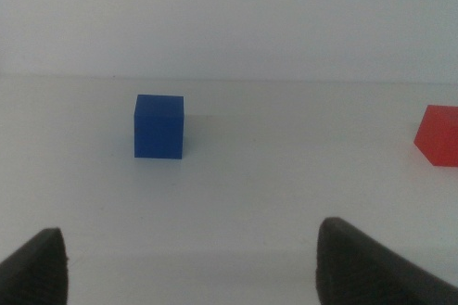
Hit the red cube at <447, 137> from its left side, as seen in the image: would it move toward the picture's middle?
no

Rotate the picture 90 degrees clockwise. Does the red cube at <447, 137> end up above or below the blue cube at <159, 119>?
below

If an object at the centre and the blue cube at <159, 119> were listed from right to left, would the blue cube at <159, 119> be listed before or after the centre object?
after

